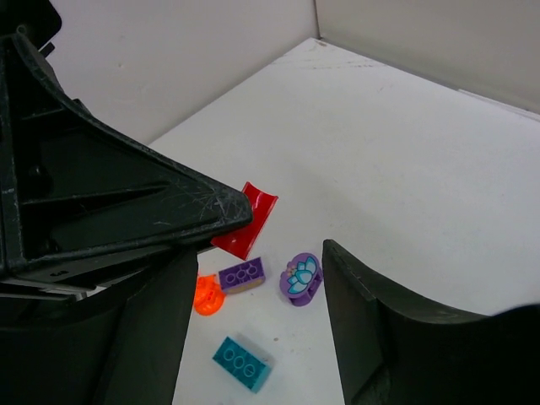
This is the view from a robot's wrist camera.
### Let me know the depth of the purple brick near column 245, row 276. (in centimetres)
44.8 cm

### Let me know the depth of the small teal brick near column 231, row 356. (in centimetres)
39.3 cm

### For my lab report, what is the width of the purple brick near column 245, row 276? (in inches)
1.4 in

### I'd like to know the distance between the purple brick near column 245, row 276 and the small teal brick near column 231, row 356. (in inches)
4.0 in

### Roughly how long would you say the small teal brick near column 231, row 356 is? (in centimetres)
6.6 cm

